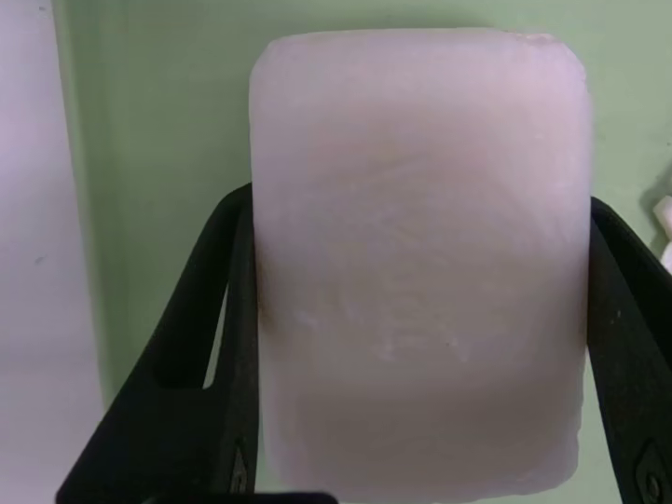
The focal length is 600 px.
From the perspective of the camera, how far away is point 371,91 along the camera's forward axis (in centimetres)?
10.6

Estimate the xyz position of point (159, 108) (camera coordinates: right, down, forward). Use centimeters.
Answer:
(-4.2, -3.4, 14.3)

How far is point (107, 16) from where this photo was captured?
14.1 cm

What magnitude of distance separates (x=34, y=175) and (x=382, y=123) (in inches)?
3.67

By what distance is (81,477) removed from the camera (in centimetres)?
7.5

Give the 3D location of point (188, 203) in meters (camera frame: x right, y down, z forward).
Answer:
(-0.035, -0.012, 0.146)

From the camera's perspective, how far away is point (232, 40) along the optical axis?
13.9cm

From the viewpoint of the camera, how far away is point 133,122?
145 millimetres

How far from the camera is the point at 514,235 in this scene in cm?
10.8

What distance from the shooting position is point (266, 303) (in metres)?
0.116

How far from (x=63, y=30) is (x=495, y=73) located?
10.4cm

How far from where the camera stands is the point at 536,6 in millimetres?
132

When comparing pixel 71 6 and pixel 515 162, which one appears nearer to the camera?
pixel 515 162

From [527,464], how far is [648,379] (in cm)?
3.7

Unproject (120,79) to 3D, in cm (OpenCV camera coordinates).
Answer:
(-5.1, -4.1, 14.3)

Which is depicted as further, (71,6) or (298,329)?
(71,6)

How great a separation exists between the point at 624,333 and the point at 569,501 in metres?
0.073

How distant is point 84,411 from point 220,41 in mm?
99

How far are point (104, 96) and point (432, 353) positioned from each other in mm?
98

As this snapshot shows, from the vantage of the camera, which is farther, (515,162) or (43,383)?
(43,383)

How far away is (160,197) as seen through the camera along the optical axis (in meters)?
0.147
